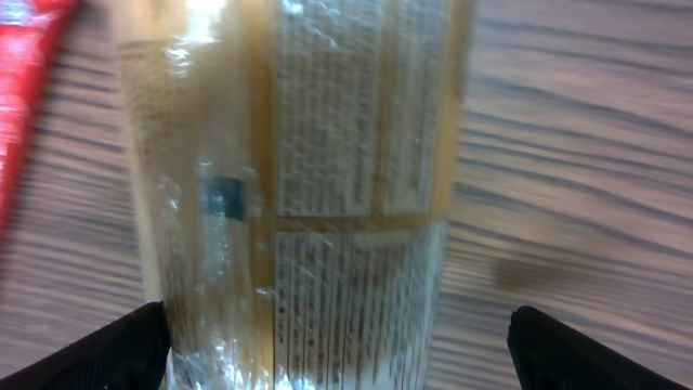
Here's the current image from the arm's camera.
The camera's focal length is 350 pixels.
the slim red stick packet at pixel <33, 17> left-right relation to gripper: left
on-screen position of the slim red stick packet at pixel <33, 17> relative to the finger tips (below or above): above
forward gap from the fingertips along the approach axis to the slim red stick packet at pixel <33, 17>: 1.2 in
